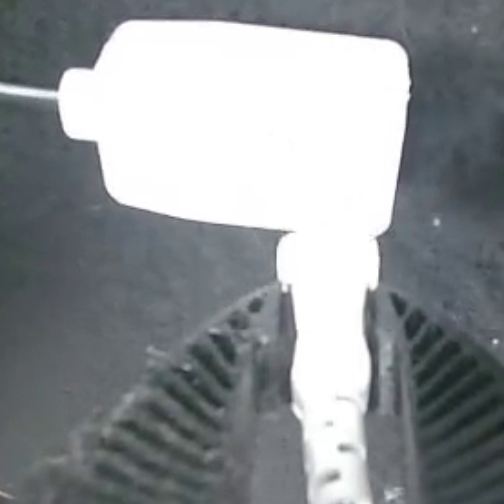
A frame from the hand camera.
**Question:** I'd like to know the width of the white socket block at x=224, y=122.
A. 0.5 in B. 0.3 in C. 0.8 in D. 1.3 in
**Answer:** D

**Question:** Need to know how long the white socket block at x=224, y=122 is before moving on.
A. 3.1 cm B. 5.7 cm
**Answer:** B

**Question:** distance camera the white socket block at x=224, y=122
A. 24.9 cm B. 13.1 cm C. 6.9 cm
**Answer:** B

